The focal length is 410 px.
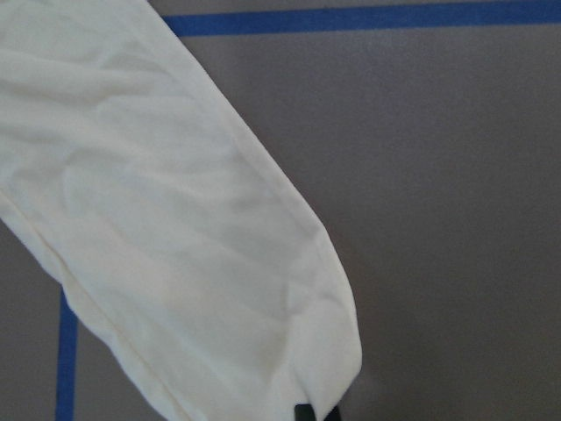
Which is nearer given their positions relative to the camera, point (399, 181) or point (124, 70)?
point (399, 181)

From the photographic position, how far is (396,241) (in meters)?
0.173

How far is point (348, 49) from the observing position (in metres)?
0.178

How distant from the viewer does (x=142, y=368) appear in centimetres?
18.7

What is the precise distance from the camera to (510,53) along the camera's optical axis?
0.548ft

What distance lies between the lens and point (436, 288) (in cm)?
17.0

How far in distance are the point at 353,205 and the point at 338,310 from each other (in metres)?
0.045

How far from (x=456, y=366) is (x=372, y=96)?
0.390ft

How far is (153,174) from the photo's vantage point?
0.191 m

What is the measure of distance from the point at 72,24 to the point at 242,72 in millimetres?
91

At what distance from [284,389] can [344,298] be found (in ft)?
0.150

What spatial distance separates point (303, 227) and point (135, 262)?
0.267 feet

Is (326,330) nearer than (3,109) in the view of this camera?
Yes

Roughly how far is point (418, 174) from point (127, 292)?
0.142 m

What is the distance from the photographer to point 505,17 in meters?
0.168

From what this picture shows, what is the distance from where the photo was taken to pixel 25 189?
0.663 feet

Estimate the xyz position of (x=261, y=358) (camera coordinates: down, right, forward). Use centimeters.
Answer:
(6.5, -0.9, 17.7)

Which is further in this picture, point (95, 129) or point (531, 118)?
point (95, 129)

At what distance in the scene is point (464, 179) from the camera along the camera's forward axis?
0.169 metres

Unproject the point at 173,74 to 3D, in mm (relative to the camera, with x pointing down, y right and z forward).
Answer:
(-63, -51, 190)

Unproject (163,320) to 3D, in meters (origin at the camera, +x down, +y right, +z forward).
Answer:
(0.051, -0.054, 0.185)
